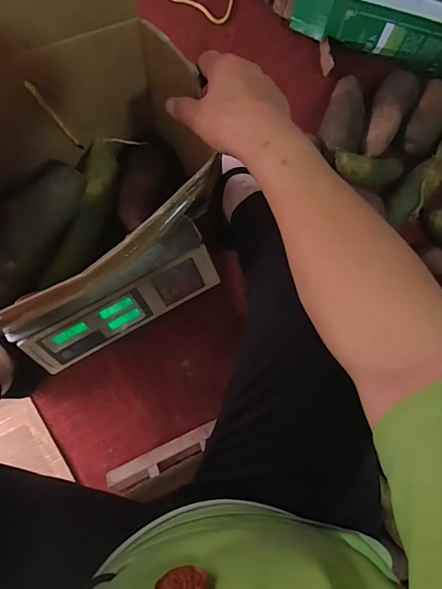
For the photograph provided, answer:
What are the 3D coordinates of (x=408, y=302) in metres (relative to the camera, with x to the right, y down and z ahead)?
(0.108, 0.005, 0.220)

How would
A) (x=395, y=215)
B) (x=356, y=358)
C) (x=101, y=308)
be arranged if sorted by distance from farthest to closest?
(x=395, y=215)
(x=101, y=308)
(x=356, y=358)

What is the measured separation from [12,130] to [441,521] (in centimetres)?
49.8

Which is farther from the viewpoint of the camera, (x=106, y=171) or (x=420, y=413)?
(x=106, y=171)

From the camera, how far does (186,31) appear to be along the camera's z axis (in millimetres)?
684

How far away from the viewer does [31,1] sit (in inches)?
10.97

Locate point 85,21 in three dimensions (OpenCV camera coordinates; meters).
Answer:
(-0.111, -0.224, 0.314)

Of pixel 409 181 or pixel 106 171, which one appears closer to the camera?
pixel 106 171

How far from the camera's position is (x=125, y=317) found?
661 millimetres

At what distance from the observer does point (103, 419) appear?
697mm

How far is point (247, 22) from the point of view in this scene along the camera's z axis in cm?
71.6

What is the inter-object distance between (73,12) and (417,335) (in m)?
0.34

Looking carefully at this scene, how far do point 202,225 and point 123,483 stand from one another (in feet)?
1.54

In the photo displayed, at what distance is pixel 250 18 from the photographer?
719mm

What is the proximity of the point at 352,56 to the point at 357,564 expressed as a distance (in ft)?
2.55

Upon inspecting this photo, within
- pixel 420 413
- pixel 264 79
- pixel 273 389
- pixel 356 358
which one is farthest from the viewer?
pixel 273 389

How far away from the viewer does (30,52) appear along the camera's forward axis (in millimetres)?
325

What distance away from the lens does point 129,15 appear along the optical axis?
0.32 metres

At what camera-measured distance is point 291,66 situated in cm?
73.0

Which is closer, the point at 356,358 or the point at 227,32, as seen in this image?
the point at 356,358

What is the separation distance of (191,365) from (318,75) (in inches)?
23.68

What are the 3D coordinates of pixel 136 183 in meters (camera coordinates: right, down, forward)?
(-0.111, -0.146, 0.504)
